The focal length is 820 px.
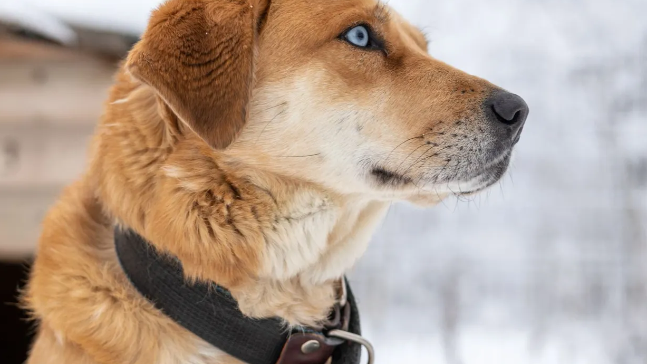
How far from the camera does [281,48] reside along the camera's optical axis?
187cm

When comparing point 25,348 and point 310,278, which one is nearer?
point 310,278

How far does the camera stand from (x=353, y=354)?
1.72m

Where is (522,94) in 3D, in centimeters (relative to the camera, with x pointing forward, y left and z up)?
(553, -135, 59)

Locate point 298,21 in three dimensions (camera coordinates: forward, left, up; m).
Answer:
(1.87, 0.06, 0.37)

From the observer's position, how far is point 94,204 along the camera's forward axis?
6.23ft

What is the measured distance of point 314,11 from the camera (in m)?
1.88

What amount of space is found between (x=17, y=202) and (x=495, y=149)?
2.91m

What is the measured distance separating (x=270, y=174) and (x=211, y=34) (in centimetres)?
33

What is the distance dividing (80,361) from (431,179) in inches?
32.8

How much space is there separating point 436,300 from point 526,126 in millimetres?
1368

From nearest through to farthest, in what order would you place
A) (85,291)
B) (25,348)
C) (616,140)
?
1. (85,291)
2. (616,140)
3. (25,348)

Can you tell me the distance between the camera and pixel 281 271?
68.6 inches

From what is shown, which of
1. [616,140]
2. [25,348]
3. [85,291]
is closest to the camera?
[85,291]

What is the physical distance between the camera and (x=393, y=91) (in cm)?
189

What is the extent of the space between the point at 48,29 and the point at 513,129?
257cm

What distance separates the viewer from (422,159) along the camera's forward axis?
1.82 m

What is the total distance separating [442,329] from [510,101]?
4.09m

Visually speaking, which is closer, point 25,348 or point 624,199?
point 624,199

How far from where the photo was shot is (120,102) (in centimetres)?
186

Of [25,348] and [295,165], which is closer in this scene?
[295,165]

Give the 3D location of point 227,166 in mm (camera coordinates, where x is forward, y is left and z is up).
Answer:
(1739, 204, 33)

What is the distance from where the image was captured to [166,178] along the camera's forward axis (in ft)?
5.62
